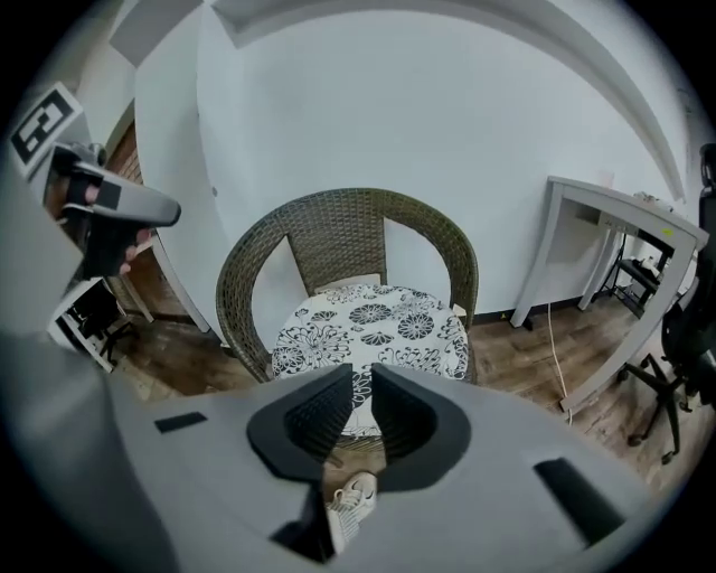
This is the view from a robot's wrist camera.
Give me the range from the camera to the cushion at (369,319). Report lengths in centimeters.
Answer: About 41 centimeters from the camera.
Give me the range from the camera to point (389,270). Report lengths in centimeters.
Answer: About 60 centimeters from the camera.
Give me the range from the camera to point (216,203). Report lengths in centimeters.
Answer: About 36 centimeters from the camera.
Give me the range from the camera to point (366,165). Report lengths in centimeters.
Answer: About 46 centimeters from the camera.
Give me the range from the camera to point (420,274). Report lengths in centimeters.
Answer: About 62 centimeters from the camera.
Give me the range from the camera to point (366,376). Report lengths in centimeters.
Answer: About 28 centimeters from the camera.
